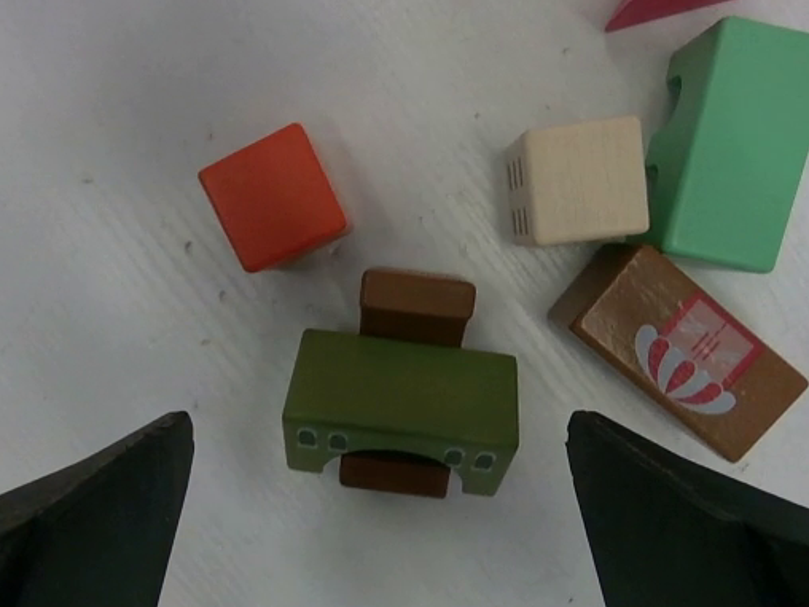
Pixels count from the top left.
(1) To reach the green block at (x=741, y=140), does the brown block at (x=416, y=301) need to go left or right, judging by the image?
Solution: right
(2) In the picture, would the printed brown brick at (x=679, y=351) be moved right or left to get to the red cube at (x=274, y=196)?
Solution: left
(3) With the brown block at (x=416, y=301) as the fixed target, is the cream cube at (x=578, y=180) moved down or up in the image?
Solution: down
(4) Is the red cube at (x=274, y=196) narrow enough for the fingers, given they open to 7.2 centimetres? Reply YES or NO.
Solution: YES
(5) Tell me whether the red cube at (x=274, y=196) needs to go down or up in the image to reach the olive arch block at (x=402, y=402).
Solution: down
(6) the spot where the printed brown brick at (x=679, y=351) is: what camera-relative move (left/right, up/down, forward/back) gets the cream cube at (x=578, y=180) there?
Solution: right: 2.8 centimetres, down: 4.2 centimetres, forward: 0.6 centimetres
